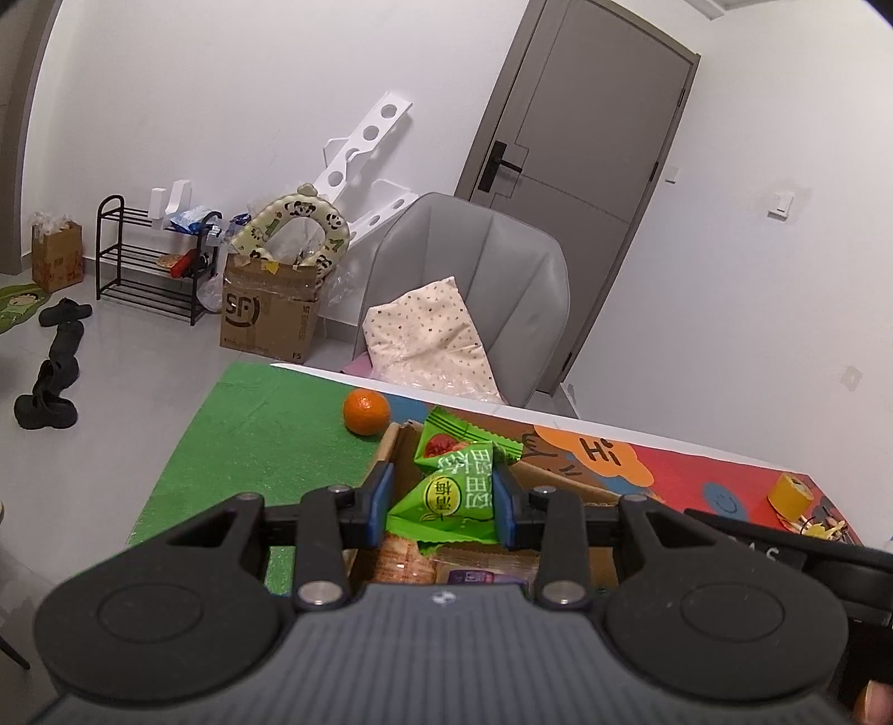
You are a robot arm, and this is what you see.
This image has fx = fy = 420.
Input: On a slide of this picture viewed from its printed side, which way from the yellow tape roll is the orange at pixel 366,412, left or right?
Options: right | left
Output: left
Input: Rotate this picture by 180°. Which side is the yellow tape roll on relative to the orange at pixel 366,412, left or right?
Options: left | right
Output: left
